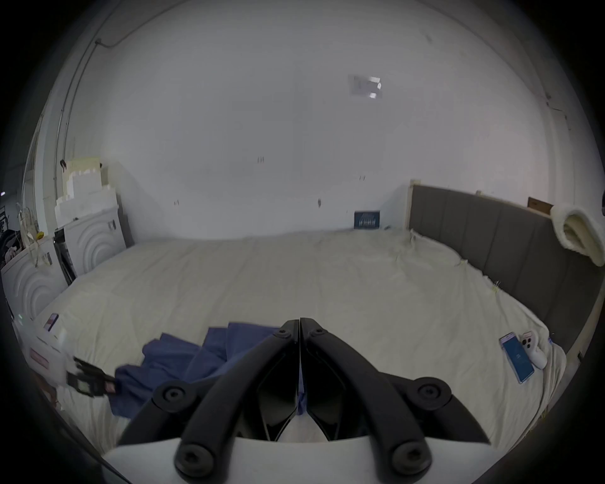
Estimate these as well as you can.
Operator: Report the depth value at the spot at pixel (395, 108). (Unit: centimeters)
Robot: About 86.0 centimeters from the camera.
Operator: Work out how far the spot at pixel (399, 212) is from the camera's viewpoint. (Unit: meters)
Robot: Somewhere near 1.106 meters.
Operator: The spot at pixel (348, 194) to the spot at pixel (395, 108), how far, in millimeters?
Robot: Around 703 millimeters.
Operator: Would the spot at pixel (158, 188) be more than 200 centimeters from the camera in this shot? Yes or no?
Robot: no
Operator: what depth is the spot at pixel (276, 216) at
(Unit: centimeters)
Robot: The spot at pixel (276, 216) sits about 110.0 centimeters away.
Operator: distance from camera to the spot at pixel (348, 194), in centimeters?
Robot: About 106.5 centimeters.
